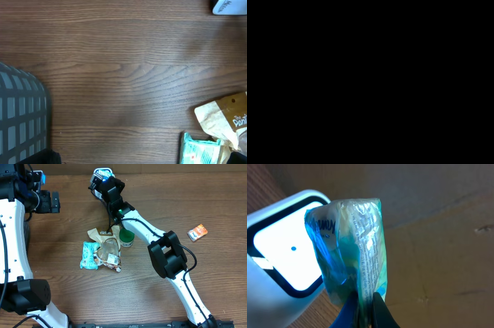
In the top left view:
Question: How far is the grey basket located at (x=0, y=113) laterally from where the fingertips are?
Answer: Looks like 148 mm to the left.

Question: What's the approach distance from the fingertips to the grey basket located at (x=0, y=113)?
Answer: Estimated 86 mm.

